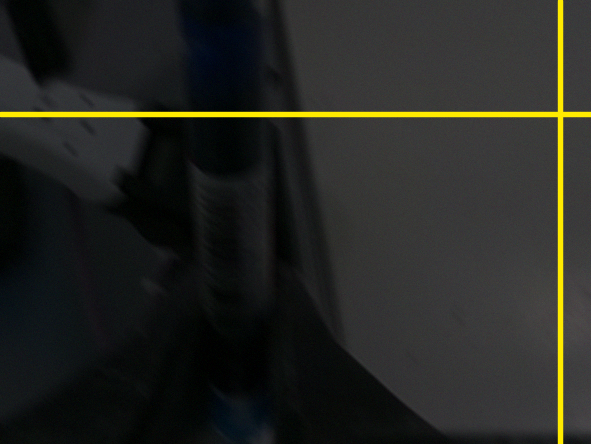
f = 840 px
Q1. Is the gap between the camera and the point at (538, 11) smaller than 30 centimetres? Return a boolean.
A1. False

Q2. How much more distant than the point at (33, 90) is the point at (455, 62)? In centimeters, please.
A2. Relative to the camera, the point at (455, 62) is deeper than the point at (33, 90) by 9.6 centimetres.

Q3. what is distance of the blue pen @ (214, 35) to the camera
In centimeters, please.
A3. From the viewpoint of this photo, the blue pen @ (214, 35) is 8.8 centimetres away.

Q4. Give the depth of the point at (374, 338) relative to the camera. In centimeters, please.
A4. From the lens, the point at (374, 338) is about 56.5 centimetres away.

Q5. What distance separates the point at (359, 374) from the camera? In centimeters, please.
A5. Measured from the camera, the point at (359, 374) is 9.6 centimetres away.

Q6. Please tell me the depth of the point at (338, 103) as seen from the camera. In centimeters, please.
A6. The distance between the lens and the point at (338, 103) is 67.3 centimetres.

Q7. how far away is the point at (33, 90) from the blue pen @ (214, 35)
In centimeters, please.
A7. Measured in 3D, the distance from the blue pen @ (214, 35) to the point at (33, 90) is 45.8 centimetres.

